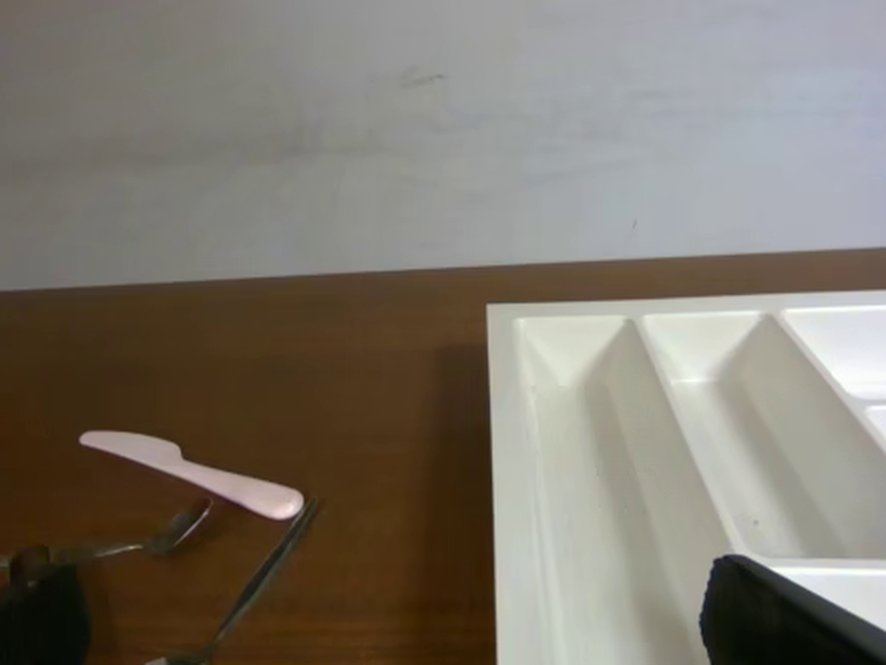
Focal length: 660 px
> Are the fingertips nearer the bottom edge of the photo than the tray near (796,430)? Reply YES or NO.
YES.
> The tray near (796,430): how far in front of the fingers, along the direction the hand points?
About 22.8 cm, forward only.
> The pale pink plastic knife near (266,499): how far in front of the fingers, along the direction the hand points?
About 22.0 cm, forward only.
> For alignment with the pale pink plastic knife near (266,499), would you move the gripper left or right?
left
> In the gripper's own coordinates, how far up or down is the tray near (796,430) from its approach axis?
In the tool frame, the vertical correction needed to align with the tray near (796,430) is 11.5 cm down.
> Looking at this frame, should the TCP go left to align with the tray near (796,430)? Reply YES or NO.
NO
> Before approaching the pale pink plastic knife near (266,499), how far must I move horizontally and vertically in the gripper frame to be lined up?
The gripper should go 7.4 cm to the left and 15.4 cm down.
